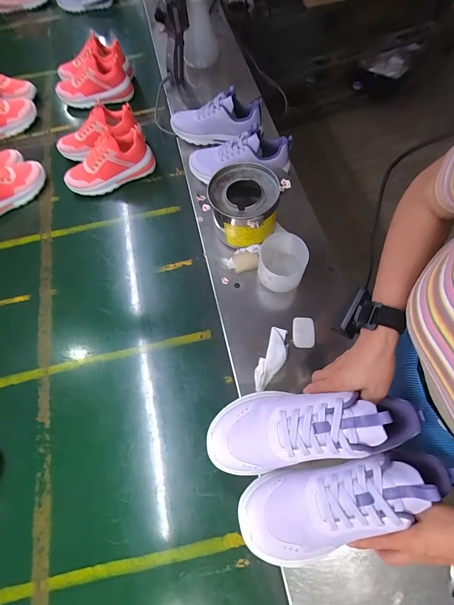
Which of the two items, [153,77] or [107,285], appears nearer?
[107,285]

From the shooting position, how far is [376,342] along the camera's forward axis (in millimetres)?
351

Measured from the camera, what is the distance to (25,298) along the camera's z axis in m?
0.661

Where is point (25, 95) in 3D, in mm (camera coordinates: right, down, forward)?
(-607, -625, 878)

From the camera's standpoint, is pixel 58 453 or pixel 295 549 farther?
pixel 58 453

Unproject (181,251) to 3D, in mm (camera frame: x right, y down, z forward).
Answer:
(-107, -121, 687)

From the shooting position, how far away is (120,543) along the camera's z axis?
47.6 centimetres

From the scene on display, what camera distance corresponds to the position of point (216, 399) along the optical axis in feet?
1.821

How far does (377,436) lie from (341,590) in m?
0.280

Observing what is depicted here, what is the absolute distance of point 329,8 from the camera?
125.5 cm

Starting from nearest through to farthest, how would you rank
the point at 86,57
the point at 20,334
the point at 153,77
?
the point at 20,334, the point at 86,57, the point at 153,77

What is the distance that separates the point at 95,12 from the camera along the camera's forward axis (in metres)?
1.100

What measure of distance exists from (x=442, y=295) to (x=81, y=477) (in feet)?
1.991

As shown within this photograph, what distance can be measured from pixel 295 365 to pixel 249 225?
354 mm

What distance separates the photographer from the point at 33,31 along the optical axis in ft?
3.641

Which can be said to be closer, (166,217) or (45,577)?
(45,577)

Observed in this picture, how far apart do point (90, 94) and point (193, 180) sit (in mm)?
485

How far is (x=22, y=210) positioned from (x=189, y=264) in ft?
1.613

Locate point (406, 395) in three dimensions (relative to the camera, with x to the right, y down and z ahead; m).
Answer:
(0.243, 0.125, 0.394)

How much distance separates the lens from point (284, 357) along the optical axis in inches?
21.38

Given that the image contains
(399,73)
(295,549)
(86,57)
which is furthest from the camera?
(399,73)

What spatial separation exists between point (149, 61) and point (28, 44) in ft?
1.905

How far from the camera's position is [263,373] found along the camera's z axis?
1.716ft
